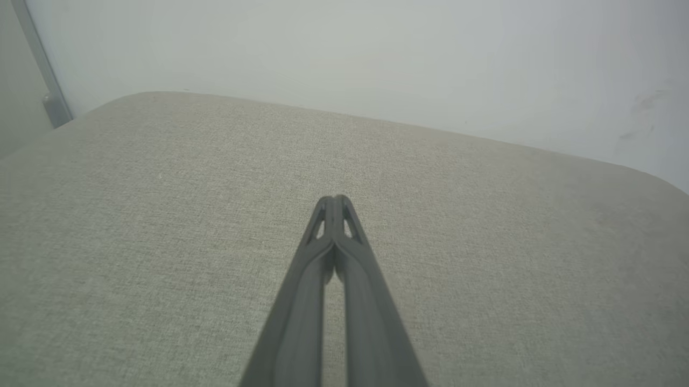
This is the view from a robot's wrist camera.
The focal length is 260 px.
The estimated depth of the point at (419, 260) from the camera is 22.7 cm.
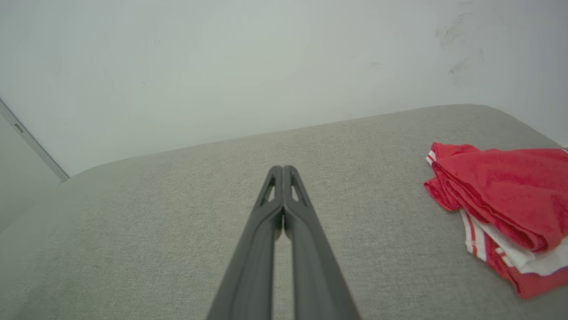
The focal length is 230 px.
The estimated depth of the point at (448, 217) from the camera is 24.3 cm.
